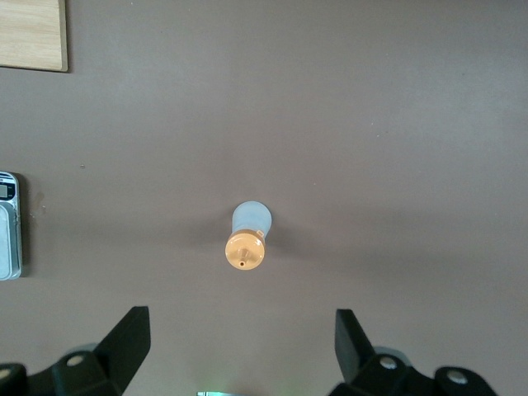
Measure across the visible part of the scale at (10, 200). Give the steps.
Real span ≈ 19.3 cm
Opposite edges: (10, 174), (10, 279)
Span in the image = 279 - 174 = 105 px
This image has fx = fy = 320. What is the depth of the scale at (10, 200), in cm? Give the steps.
Depth = focal length * real span / span in the image = 320 * 19.3 / 105 = 58.8 cm
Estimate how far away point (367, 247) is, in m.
0.59
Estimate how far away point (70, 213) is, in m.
0.59
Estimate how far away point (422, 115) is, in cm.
53.7
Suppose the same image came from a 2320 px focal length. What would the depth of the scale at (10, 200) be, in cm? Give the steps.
Depth = focal length * real span / span in the image = 2320 * 19.3 / 105 = 426.4 cm
